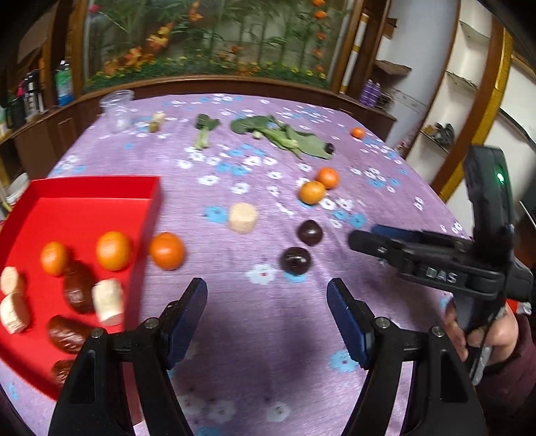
(1) Getting the pale cylinder chunk at pixel [243, 216] to the shallow red cardboard tray at pixel [101, 208] means moving it which way on screen, right or left?
Solution: left
(2) Is a finger opening of 0.6 inches wide enough for the pale cylinder chunk at pixel [243, 216]?
Solution: no
